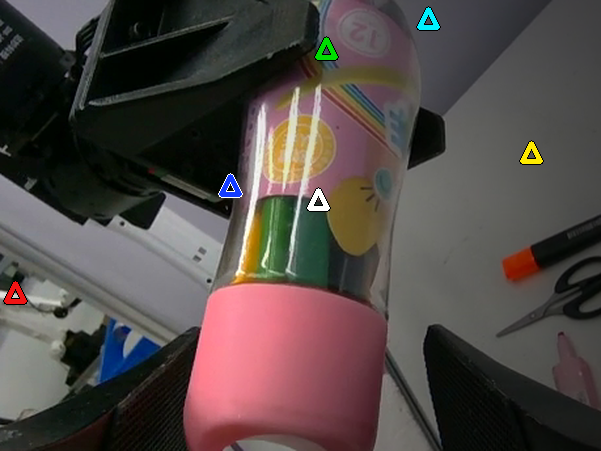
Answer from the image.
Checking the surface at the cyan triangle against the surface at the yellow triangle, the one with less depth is the surface at the yellow triangle.
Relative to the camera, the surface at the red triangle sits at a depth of 1460 millimetres.
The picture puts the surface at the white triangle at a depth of 110 millimetres.
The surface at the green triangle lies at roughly 122 millimetres from the camera.
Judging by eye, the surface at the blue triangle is 191 millimetres from the camera.
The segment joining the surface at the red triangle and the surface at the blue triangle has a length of 1501 millimetres.
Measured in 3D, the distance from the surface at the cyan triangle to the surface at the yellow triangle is 316 millimetres.
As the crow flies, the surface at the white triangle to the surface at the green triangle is 38 millimetres.
